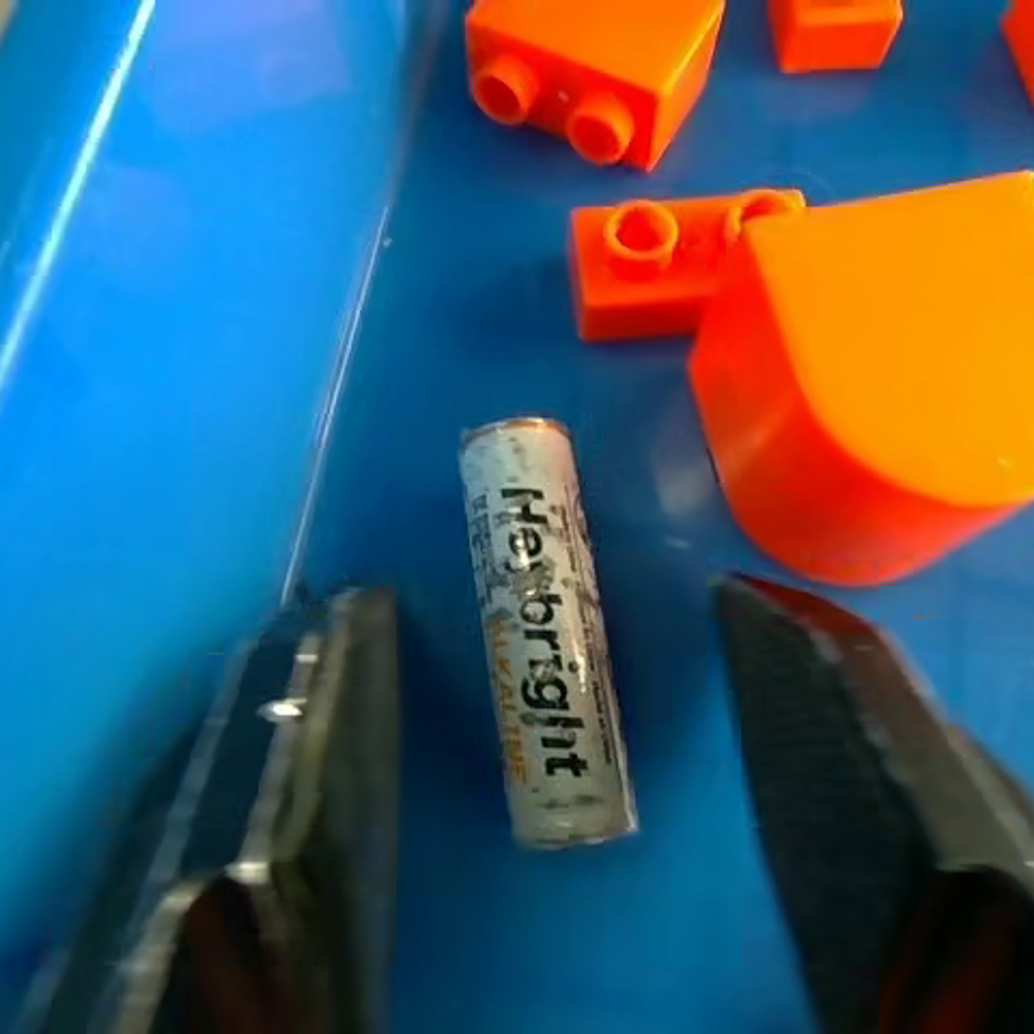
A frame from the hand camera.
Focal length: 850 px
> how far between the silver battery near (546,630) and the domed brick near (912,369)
Somewhere around 44 mm.
